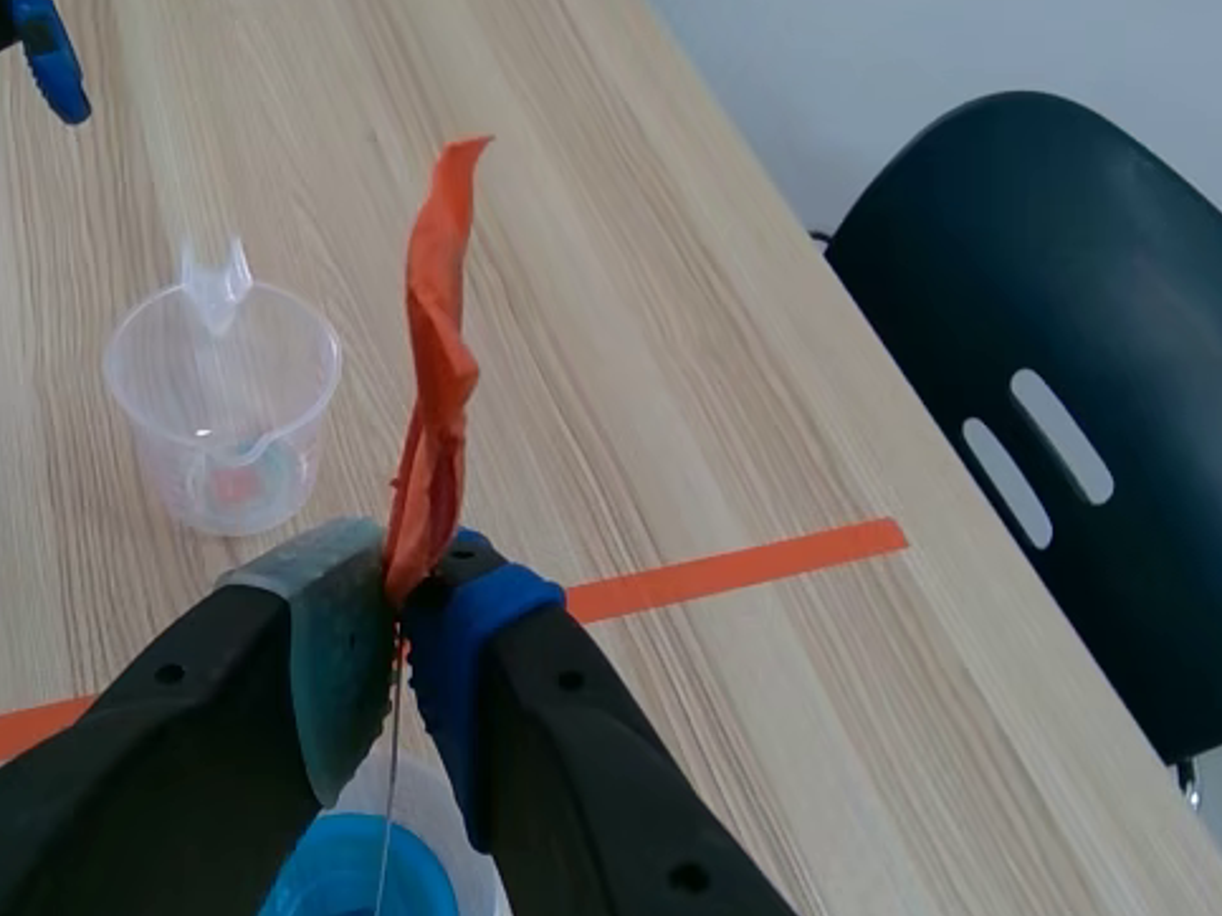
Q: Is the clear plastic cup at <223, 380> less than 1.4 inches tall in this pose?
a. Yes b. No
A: b. No
